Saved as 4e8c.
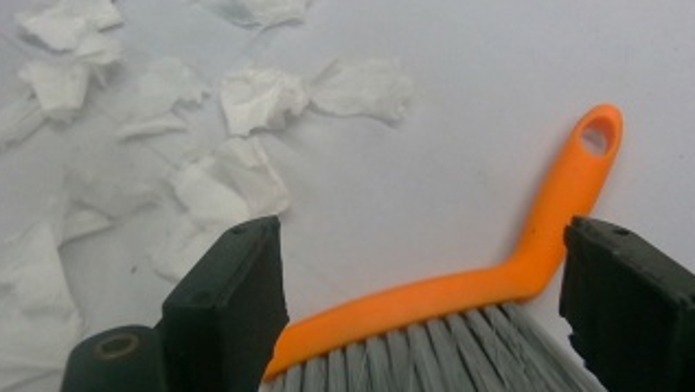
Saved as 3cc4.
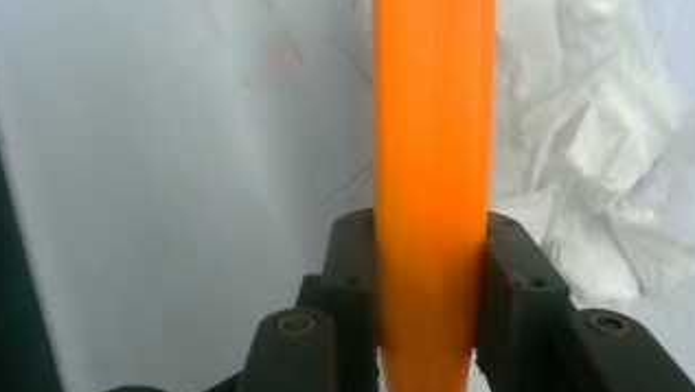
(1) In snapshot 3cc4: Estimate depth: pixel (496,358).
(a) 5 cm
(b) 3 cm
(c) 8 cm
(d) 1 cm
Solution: c
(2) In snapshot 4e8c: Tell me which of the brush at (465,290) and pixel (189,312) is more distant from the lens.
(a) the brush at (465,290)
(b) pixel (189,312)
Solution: a
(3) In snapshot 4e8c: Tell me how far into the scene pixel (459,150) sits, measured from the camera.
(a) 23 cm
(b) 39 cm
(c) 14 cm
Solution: a
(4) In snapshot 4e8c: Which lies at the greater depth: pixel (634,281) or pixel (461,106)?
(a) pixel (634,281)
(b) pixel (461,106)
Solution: b
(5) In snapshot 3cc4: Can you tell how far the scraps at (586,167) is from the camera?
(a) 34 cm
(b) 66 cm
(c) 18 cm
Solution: c
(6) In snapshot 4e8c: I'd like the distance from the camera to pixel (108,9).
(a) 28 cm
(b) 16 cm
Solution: a
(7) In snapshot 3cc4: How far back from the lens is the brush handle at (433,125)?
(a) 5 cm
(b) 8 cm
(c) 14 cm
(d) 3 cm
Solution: b
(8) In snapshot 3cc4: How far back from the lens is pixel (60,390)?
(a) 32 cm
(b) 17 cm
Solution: b
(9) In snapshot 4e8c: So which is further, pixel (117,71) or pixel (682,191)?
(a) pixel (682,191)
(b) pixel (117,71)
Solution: b
